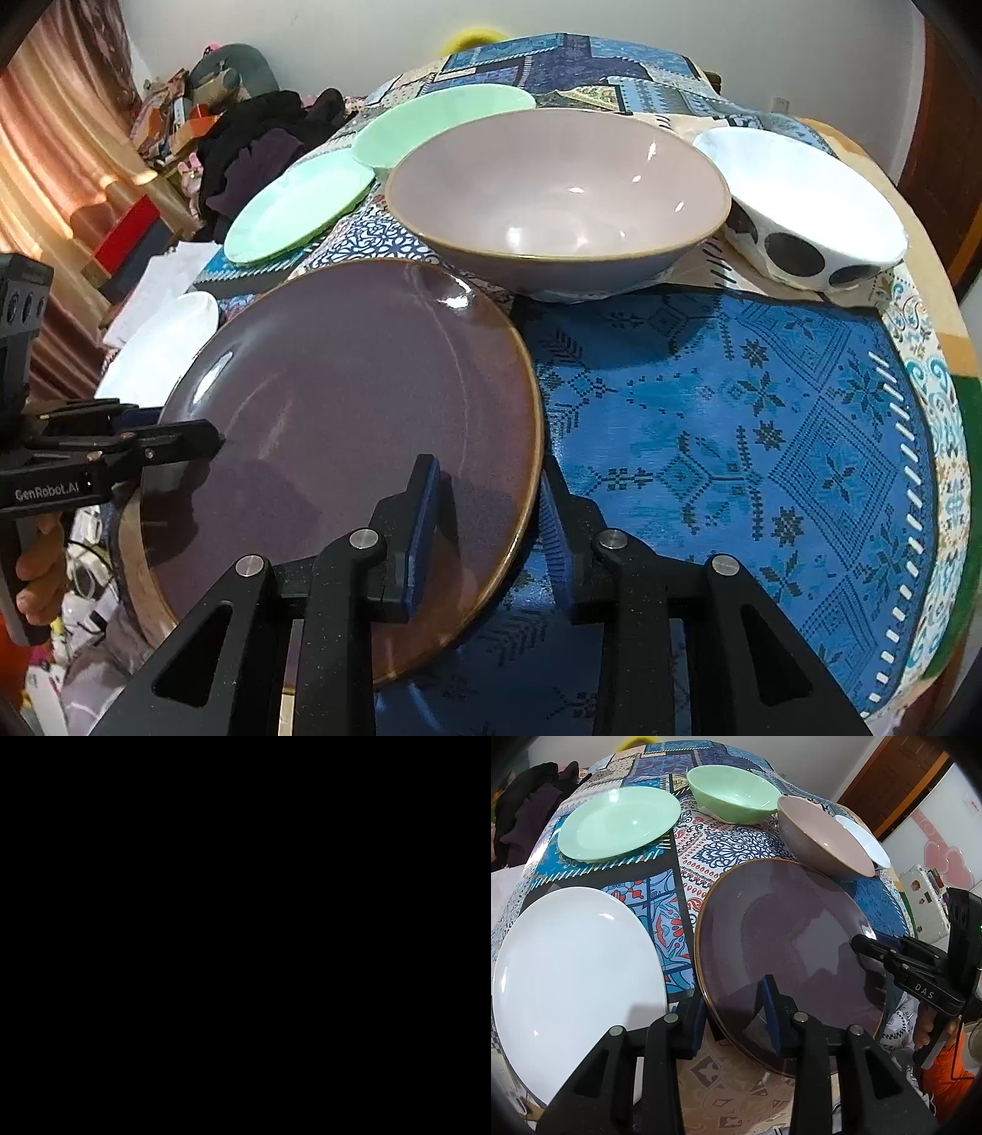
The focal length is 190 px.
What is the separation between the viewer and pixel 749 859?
0.593 feet

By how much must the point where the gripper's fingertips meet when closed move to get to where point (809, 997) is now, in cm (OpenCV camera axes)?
(5.8, 1.5, 0.5)

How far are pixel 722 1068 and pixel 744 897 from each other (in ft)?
0.412

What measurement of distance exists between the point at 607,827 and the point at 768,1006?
0.274 m

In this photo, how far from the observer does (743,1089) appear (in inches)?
3.68

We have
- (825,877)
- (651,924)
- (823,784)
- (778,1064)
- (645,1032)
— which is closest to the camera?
(645,1032)

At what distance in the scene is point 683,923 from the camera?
14.5 centimetres

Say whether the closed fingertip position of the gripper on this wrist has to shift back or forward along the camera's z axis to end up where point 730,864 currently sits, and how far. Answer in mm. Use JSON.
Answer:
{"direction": "forward", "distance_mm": 42}

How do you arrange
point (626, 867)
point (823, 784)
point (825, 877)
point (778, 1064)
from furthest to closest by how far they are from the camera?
1. point (823, 784)
2. point (825, 877)
3. point (626, 867)
4. point (778, 1064)

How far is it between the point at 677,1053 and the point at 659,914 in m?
0.111

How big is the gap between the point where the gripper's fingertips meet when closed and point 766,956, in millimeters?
29

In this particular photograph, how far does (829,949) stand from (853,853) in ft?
0.565

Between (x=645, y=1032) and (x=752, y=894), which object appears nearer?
(x=645, y=1032)

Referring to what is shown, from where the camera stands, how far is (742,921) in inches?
5.46

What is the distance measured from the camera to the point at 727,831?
0.680ft

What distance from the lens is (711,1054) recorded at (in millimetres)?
105

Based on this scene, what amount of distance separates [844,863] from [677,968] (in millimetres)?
176

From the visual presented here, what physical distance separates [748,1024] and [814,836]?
10.65 inches

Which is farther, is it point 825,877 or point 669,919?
point 825,877

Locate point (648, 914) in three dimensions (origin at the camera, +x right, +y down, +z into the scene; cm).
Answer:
(-7.3, -1.6, 14.3)

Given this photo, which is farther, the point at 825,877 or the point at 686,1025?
the point at 825,877

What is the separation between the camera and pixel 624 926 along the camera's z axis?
12.3 cm

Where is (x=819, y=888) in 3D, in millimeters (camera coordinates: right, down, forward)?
(88, -49, 182)

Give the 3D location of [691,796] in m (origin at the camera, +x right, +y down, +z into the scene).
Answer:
(-0.069, -0.210, 0.226)

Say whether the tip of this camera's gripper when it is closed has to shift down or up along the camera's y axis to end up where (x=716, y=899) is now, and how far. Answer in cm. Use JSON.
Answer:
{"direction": "up", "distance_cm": 6.0}

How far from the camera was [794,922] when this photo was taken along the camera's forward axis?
0.524 ft

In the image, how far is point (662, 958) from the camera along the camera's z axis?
13.4 centimetres
